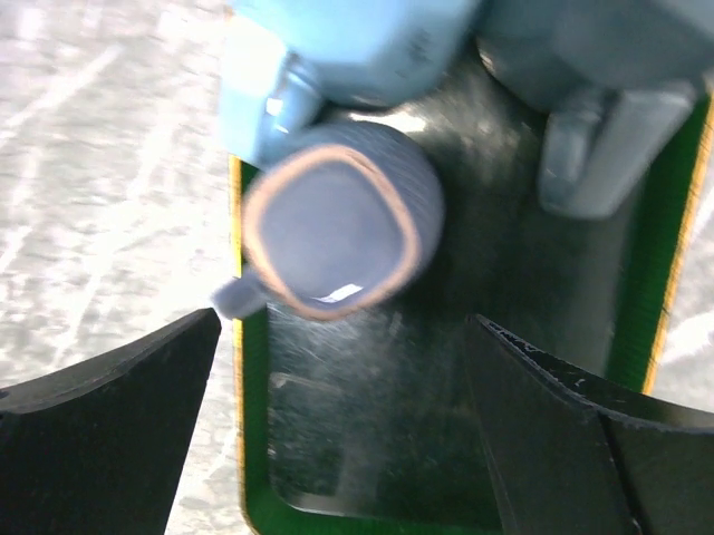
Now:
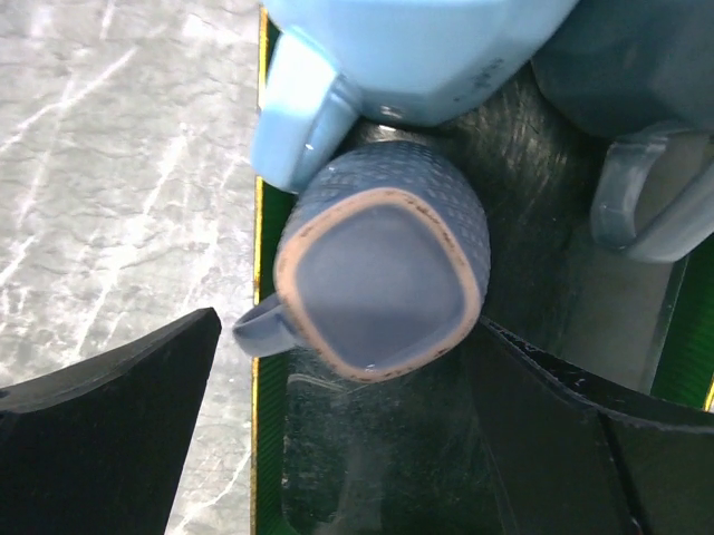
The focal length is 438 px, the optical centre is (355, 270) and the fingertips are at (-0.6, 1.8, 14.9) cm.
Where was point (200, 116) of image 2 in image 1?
[179, 106]
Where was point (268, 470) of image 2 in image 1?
[254, 442]
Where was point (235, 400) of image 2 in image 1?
[222, 376]
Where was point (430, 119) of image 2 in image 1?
[386, 99]
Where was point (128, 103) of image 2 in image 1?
[113, 97]
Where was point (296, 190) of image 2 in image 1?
[267, 165]
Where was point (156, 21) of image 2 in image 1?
[134, 19]
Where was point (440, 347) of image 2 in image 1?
[386, 285]
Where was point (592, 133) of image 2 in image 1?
[538, 108]
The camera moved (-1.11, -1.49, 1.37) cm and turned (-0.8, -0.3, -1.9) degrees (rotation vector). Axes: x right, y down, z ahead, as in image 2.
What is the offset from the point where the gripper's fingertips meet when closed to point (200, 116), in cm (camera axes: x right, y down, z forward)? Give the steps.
Same point in image 1: (179, 106)
Lens distortion: small
Corrected for the turn = (179, 106) rotated by (0.8, 0.3, 1.9) degrees = (186, 94)
Shift in y = 94 - 116 = -22 px
Pixels from centre = 94 - 270 = -176 px
Depth = (focal length × move down - pixels from centre × move ahead) / shift = (438 × (-1.49) - (-176) × 1.37) / (-22) = (-652.62 - (-241.12)) / (-22) = -411.5 / (-22) = 18.7 cm
Right of the camera = (x - centre x) × depth / focal length = (200 - 355) × 18.7 / 438 = -6.6 cm
Down from the camera = (y - centre y) × depth / focal length = (116 - 270) × 18.7 / 438 = -6.6 cm
From the fingertips = (right, down, depth) - fingertips = (-6.6, -6.6, 18.7) - (-0.6, 1.8, 14.9) = (-6.0, -8.4, 3.8) cm
Between the fingers? no
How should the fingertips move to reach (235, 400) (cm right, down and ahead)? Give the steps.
Same point in image 1: (222, 376)
Lens distortion: small
Corrected for the turn = (222, 376) rotated by (0.8, 0.3, 1.9) degrees = (222, 365)
Shift in y = 365 - 400 = -35 px
Pixels from centre = 365 - 270 = 95 px
Depth = (focal length × move down - pixels from centre × move ahead) / shift = (438 × (-1.49) - 95 × 1.37) / (-35) = (-652.62 - 130.15) / (-35) = -782.77 / (-35) = 22.4 cm
Right of the camera = (x - centre x) × depth / focal length = (235 - 355) × 22.4 / 438 = -6.1 cm
Down from the camera = (y - centre y) × depth / focal length = (400 - 270) × 22.4 / 438 = 6.6 cm
From the fingertips = (right, down, depth) - fingertips = (-6.1, 6.6, 22.4) - (-0.6, 1.8, 14.9) = (-5.5, 4.8, 7.5) cm
Between the fingers? no
